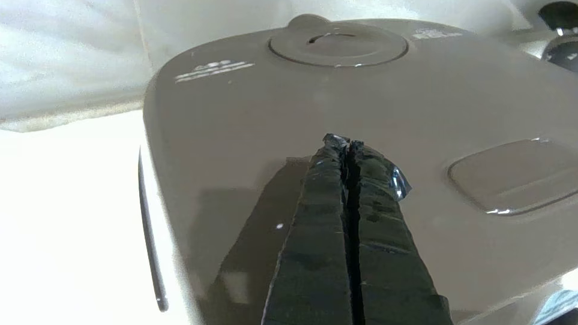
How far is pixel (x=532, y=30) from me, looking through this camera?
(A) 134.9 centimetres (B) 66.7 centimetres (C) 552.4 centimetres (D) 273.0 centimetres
B
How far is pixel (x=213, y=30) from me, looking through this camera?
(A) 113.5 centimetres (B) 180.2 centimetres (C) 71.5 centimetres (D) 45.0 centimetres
D
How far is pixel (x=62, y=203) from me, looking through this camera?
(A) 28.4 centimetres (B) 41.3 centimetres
B
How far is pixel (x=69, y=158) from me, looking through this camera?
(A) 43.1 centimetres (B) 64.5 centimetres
A
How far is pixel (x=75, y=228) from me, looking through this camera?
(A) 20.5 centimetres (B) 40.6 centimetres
B
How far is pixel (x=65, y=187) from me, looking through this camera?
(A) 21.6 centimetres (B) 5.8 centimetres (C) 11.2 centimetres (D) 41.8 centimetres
D
